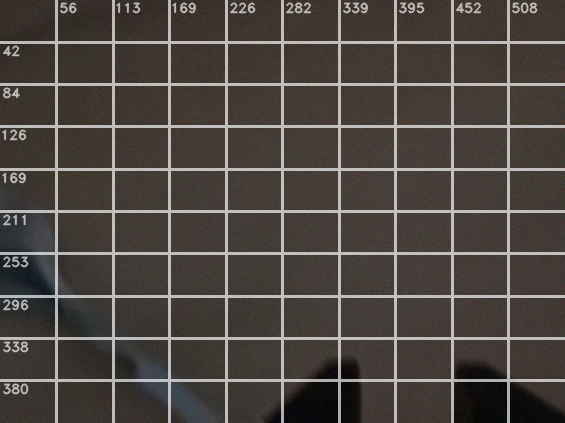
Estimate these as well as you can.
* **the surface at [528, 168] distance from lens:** 189 mm
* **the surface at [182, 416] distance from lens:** 159 mm
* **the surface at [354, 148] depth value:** 180 mm
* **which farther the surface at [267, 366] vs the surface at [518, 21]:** The surface at [518, 21]
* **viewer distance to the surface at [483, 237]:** 182 mm
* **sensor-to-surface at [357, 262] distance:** 174 mm
